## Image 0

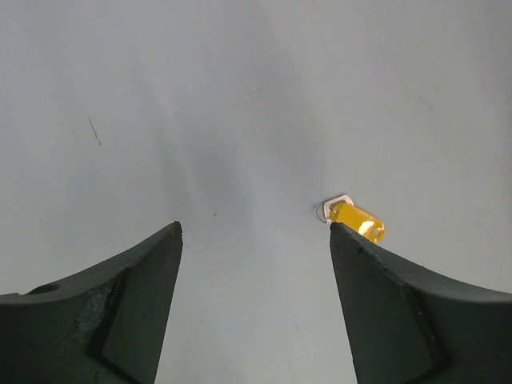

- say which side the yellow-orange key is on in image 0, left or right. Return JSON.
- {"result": "right"}
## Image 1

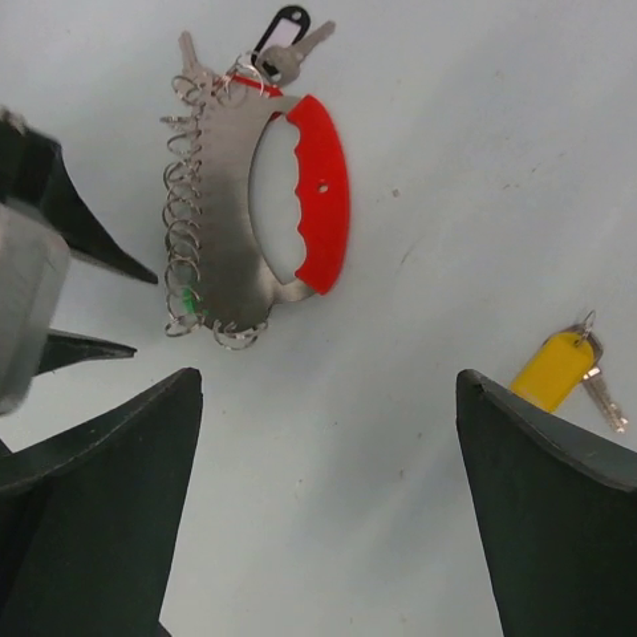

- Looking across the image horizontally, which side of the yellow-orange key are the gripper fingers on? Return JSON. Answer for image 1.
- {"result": "left"}
